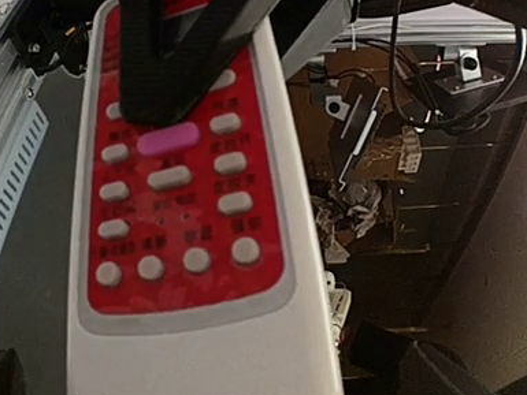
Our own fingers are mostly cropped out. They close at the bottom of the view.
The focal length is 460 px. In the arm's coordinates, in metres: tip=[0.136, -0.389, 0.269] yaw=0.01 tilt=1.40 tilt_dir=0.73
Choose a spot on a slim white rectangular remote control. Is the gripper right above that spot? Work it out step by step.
Slim white rectangular remote control: pixel (203, 351)
Where the gripper would land: left of the image
Error right in the image ≈ -0.021 m (measured in the arm's xy plane; from this camera angle, the point appears right of the landing spot)
Error up in the image ≈ 0.010 m
Image right, in the arm's axes = (cos(yaw), sin(yaw)) = (cos(0.01), sin(0.01)) = (1.000, 0.010)
Image up, in the arm's axes = (-sin(yaw), cos(yaw)) = (-0.010, 1.000)
Move = error right × image right + error up × image up = -0.021 × (1.000, 0.010) + 0.010 × (-0.010, 1.000) = (-0.021, 0.010) m
New position = tip + move = (0.136, -0.389) + (-0.021, 0.010) = (0.115, -0.379) m
Length of the move = √((-0.021)² + 0.010²) = 0.023 m
Lined up (within 0.02 m)? 0.023 ≥ 0.02, so no
